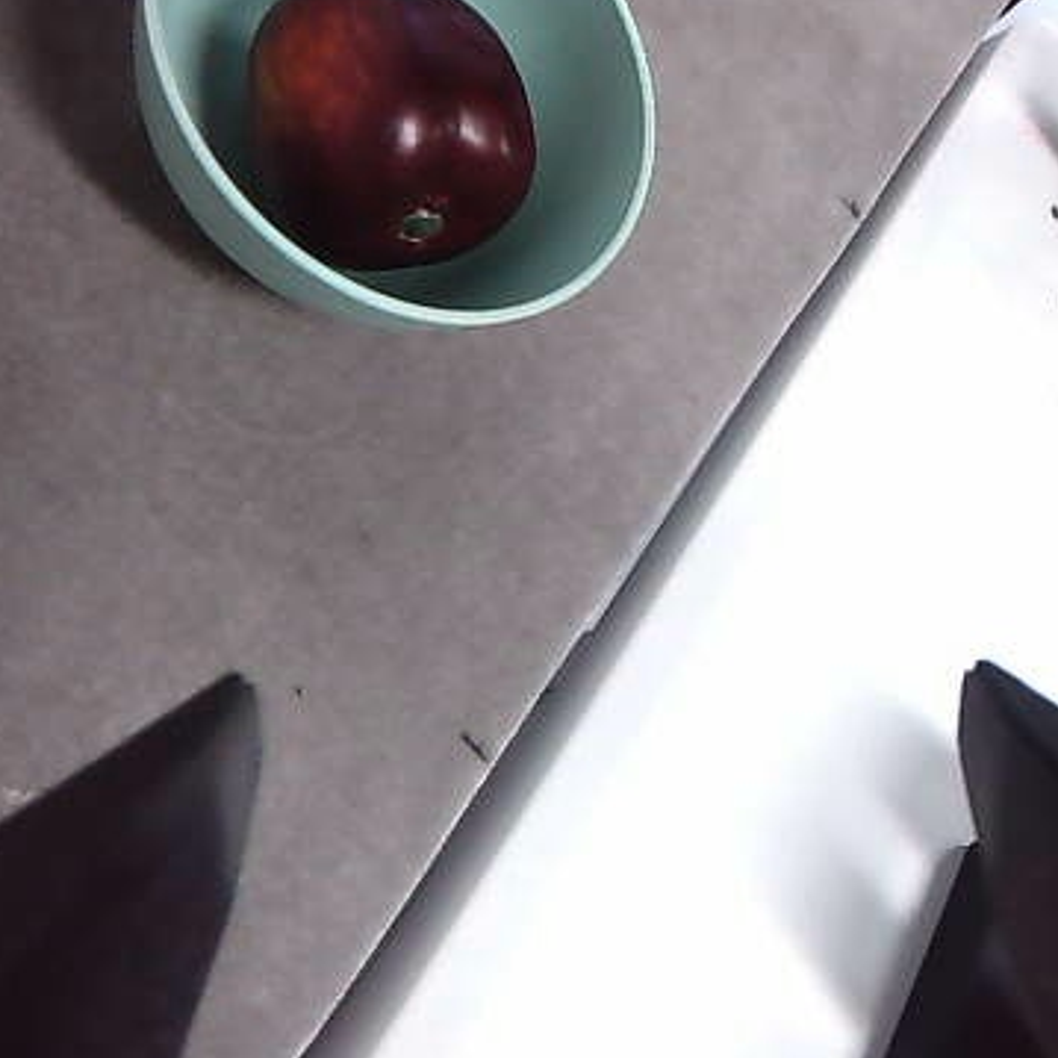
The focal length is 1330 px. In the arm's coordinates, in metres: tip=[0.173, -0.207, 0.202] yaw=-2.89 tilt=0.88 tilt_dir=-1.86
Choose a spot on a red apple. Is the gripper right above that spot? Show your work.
Red apple: at (393, 125)
Where the gripper would land: (144, 813)
Offset right in the image ≈ 0.020 m
Offset up in the image ≈ 0.135 m
Image right, in the arm's axes = (cos(yaw), sin(yaw)) = (cos(-2.89), sin(-2.89)) = (-0.969, -0.249)
Image up, in the arm's axes = (-sin(yaw), cos(yaw)) = (0.249, -0.969)
Move = offset right × image right + offset up × image up = 0.020 × (-0.969, -0.249) + 0.135 × (0.249, -0.969) = (0.014, -0.136) m
New position = tip + move = (0.173, -0.207) + (0.014, -0.136) = (0.187, -0.343) m
Distance to move = √(0.014² + (-0.136)²) = 0.137 m
Lined up (within 0.02 m)? 0.137 ≥ 0.02, so no
